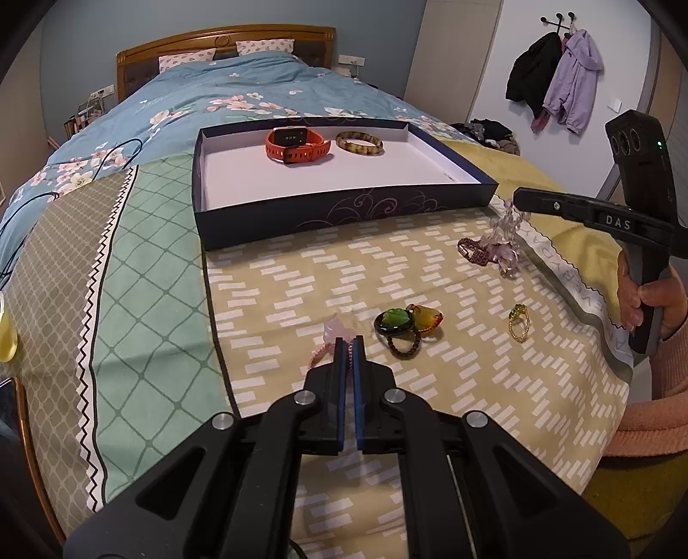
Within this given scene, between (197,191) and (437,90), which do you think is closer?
(197,191)

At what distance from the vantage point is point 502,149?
4.483ft

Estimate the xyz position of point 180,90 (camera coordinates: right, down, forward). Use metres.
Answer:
(-0.725, -0.815, 0.762)

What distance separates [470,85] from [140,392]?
2.389 meters

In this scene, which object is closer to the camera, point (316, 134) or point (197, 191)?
point (197, 191)

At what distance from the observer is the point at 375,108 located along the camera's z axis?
89.7cm

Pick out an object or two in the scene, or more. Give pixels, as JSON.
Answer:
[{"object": "dark cord", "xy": [407, 354]}, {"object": "maroon bead bracelet", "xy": [473, 252]}, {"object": "rose stone", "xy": [333, 333]}]

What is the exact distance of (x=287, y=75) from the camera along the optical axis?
1.262 meters

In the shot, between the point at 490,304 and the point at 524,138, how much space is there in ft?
6.100

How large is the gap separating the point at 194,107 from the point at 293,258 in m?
0.701

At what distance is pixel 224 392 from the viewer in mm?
106

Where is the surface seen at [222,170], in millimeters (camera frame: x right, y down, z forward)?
(-127, -108, 233)

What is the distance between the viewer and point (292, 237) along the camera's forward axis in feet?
0.607

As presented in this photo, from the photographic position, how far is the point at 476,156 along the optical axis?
0.399 metres

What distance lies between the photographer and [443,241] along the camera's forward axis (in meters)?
0.210

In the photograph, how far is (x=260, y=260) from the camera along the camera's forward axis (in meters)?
0.165

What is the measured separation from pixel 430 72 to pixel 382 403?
2715 millimetres

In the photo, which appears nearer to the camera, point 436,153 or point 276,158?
point 276,158
